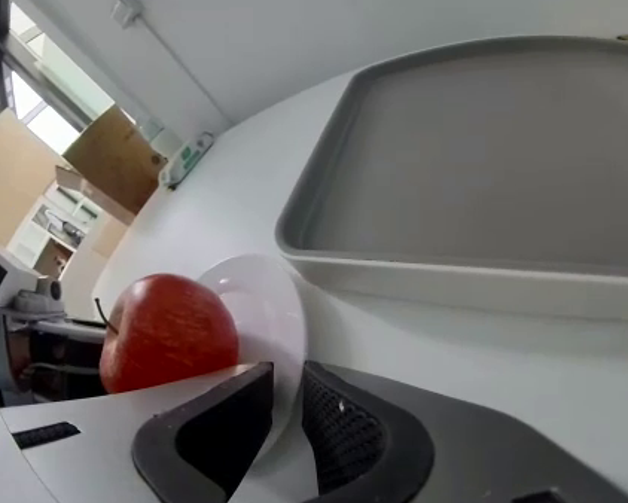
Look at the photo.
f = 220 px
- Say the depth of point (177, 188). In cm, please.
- 49.2 centimeters
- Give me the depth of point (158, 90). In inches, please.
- 22.0 inches
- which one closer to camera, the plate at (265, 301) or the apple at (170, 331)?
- The apple
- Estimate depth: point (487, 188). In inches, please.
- 4.0 inches
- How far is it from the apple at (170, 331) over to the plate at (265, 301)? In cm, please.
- 5.8 centimeters
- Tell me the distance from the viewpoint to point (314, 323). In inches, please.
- 4.8 inches
